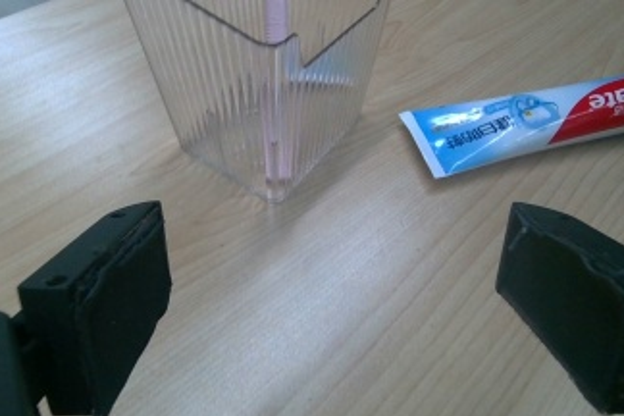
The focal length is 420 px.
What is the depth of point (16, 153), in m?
0.257
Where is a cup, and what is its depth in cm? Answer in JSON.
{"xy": [257, 87], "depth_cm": 17.2}
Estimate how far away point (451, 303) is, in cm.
21.6
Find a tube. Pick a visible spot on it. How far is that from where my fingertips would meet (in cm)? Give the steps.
Where the fingertips would meet: at (345, 238), depth: about 11.2 cm
Tube: at (553, 118), depth: about 25.6 cm
Forward = object depth - fingertip depth = 25.6 - 11.2 = 14.4 cm
Right of the fingertips: about 14.1 cm
Down from the fingertips: about -7.2 cm
Distance = sqrt(forward^2 + right^2 + down^2) = sqrt(14.4^2 + 14.1^2 + (-7.2)^2) = 21.4 cm
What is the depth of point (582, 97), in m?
0.261
